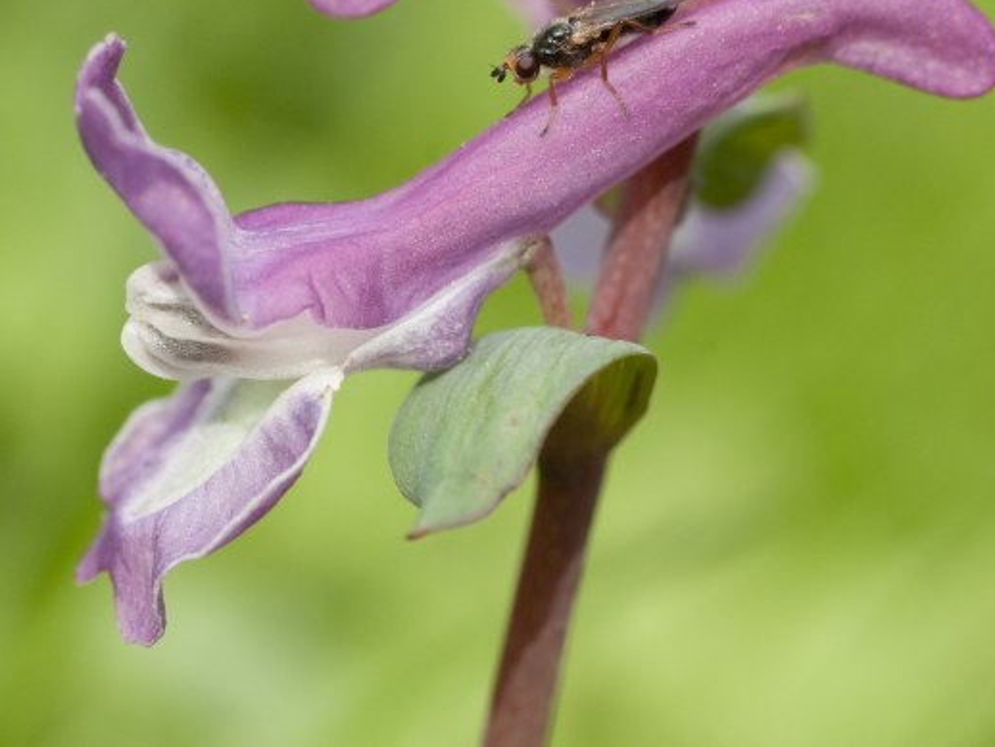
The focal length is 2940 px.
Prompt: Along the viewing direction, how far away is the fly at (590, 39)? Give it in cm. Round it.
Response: 7 cm

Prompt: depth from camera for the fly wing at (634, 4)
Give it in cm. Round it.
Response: 7 cm

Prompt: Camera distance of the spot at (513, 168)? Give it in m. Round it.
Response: 0.07 m

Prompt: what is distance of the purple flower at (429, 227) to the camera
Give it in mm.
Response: 71 mm

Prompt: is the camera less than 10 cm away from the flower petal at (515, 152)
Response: yes

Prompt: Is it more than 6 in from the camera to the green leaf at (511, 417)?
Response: no

